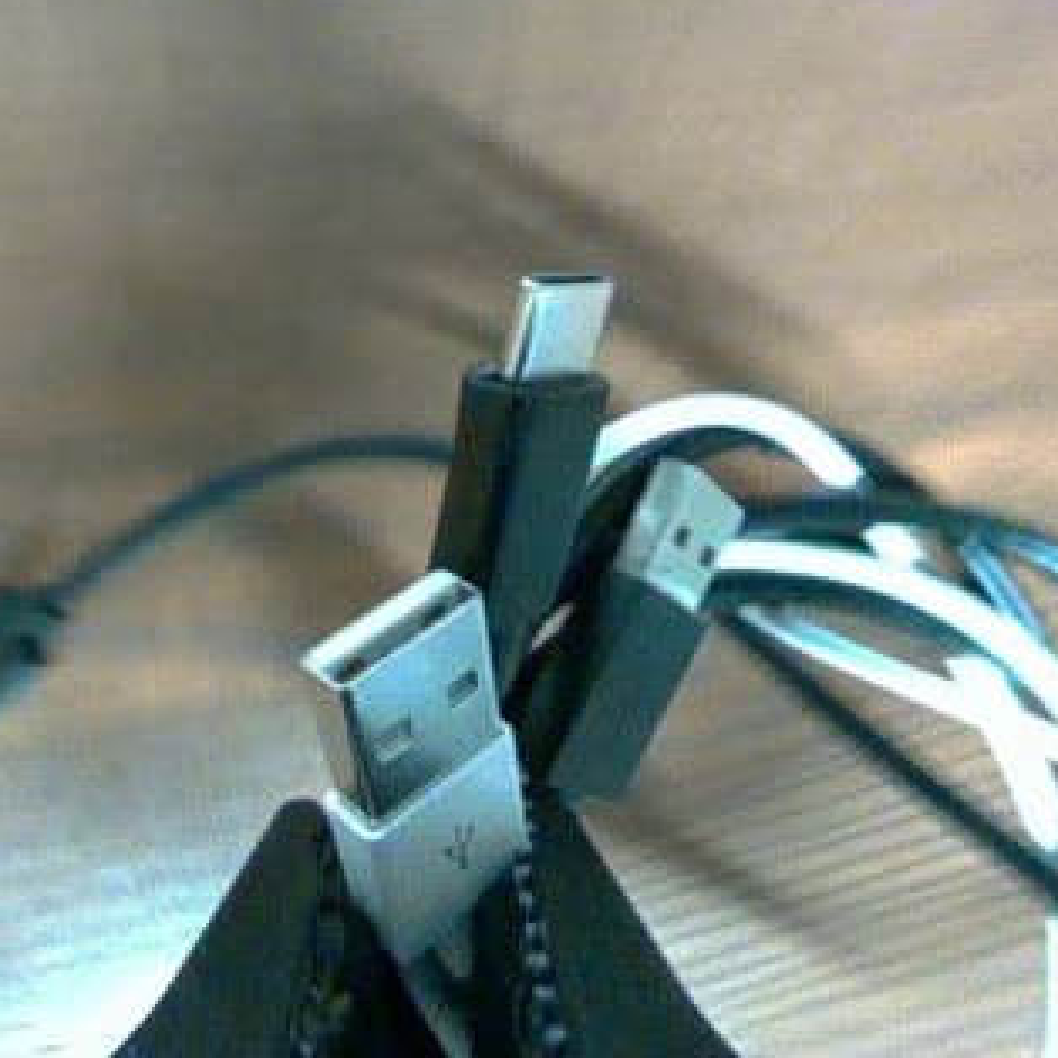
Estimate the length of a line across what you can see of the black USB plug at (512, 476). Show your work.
True size ~ 1.2 cm
Edge pixels: (454, 466), (580, 489)
Size in pixels = sqrt((580 - 454)**2 + (489 - 466)**2) = 128 px
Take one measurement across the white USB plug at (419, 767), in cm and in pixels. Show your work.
True size ~ 1.4 cm
Edge pixels: (334, 787), (515, 745)
Size in pixels = sqrt((515 - 334)**2 + (787 - 745)**2) = 186 px
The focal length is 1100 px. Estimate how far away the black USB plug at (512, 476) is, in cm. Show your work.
Distance from the camera = focal length * true size / size in pixels = 1100 * 1.2 / 128 = 10.3 cm
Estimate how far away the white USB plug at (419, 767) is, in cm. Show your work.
Distance from the camera = focal length * true size / size in pixels = 1100 * 1.4 / 186 = 8.3 cm
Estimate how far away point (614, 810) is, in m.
0.183
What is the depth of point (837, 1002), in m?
0.186
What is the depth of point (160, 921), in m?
0.168
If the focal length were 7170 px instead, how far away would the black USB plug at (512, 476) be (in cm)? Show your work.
Distance from the camera = focal length * true size / size in pixels = 7170 * 1.2 / 128 = 67.2 cm
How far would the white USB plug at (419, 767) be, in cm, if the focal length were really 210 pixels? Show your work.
Distance from the camera = focal length * true size / size in pixels = 210 * 1.4 / 186 = 1.6 cm
